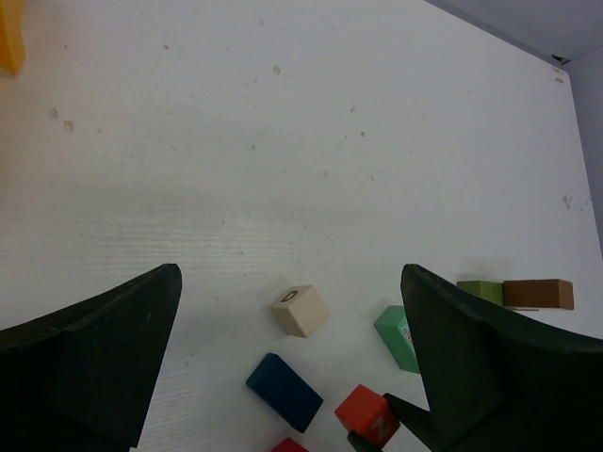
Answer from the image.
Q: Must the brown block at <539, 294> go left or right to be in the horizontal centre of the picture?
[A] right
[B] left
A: [B]
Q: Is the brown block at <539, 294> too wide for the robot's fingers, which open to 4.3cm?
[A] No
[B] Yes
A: [A]
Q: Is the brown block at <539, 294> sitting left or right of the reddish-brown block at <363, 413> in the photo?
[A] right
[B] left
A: [A]
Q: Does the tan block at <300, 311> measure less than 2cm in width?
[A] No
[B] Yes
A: [A]
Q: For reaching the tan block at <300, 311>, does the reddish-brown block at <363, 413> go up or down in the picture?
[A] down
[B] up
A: [B]
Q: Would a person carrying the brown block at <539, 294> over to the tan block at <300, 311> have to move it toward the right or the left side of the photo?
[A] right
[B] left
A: [B]
